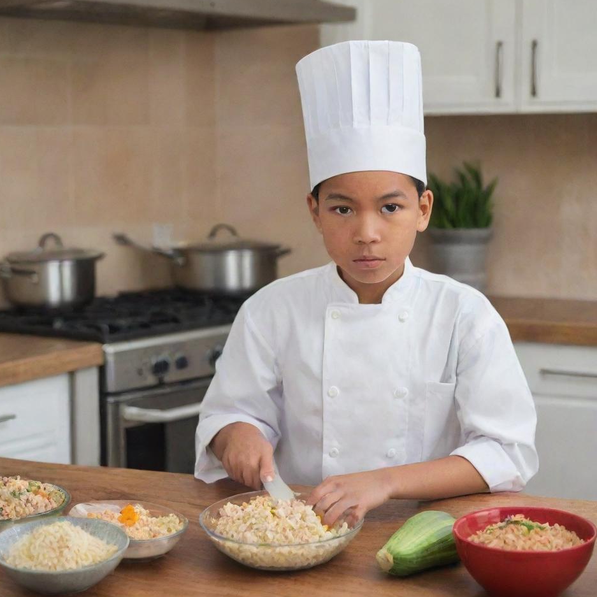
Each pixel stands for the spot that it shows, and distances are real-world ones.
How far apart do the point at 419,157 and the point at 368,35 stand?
1.56 metres

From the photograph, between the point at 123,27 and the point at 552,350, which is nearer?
the point at 552,350

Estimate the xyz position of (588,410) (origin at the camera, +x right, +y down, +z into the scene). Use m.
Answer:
(0.75, 0.29, 2.64)

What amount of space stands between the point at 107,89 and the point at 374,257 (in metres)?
2.10

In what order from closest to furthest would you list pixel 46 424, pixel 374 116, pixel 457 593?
pixel 457 593 → pixel 374 116 → pixel 46 424

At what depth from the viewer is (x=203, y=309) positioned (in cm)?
292

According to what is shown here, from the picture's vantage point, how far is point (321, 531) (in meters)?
1.15

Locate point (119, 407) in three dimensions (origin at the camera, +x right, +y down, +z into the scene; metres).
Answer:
(-0.45, 0.27, 2.54)

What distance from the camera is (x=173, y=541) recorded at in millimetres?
1167

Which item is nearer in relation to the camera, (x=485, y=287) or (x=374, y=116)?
(x=374, y=116)

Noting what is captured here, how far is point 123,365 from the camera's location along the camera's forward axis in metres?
2.54

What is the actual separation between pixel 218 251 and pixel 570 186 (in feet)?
3.60

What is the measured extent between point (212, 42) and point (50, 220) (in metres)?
0.99

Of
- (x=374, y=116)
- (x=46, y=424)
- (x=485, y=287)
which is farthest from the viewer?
(x=485, y=287)

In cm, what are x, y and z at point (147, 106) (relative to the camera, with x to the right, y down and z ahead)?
(-51, -65, 344)

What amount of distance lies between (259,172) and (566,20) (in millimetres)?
1273

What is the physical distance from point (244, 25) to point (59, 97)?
2.28 feet

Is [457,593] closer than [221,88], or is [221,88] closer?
[457,593]

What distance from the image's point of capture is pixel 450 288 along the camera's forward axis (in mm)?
1625

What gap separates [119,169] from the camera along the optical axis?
335 centimetres

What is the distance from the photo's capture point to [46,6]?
2.73 meters

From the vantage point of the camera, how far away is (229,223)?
3.71 m

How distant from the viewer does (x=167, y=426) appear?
267 centimetres
